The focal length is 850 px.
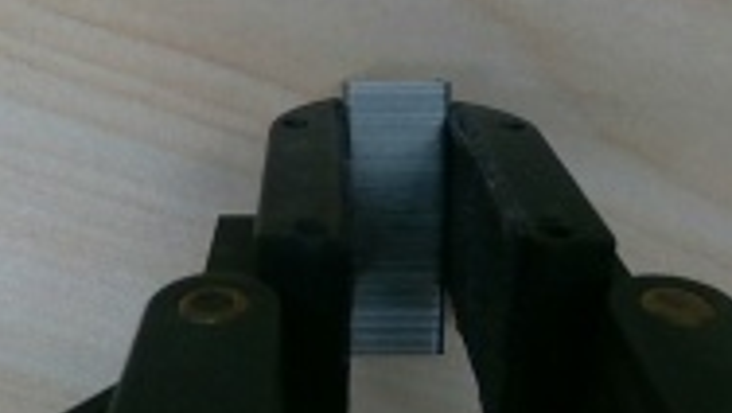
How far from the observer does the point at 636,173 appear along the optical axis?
115 millimetres

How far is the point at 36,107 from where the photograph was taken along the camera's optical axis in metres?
0.109

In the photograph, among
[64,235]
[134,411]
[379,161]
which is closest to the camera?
[134,411]

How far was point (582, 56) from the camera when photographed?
0.365 ft

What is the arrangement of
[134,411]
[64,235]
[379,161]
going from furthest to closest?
[64,235] > [379,161] > [134,411]

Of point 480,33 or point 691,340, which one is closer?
point 691,340

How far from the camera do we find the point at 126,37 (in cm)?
10.8

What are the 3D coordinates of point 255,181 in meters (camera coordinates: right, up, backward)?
(-0.015, 0.004, -0.113)

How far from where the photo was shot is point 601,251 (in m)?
0.072

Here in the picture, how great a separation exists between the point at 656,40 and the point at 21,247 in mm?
89

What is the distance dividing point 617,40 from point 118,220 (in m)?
0.070

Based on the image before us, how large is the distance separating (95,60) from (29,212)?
2.2cm

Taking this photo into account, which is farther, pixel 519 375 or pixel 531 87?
pixel 531 87

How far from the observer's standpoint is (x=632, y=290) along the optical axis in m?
0.075

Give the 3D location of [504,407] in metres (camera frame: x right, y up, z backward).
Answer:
(0.012, -0.018, -0.079)

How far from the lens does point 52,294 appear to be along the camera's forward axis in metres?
0.114

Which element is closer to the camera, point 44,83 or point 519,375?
point 519,375

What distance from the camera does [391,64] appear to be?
10.9 cm

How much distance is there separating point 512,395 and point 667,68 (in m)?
0.056

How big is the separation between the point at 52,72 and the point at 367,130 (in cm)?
4.4

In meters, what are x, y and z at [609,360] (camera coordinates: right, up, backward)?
(0.020, -0.012, -0.072)

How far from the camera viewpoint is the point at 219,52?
4.28 inches
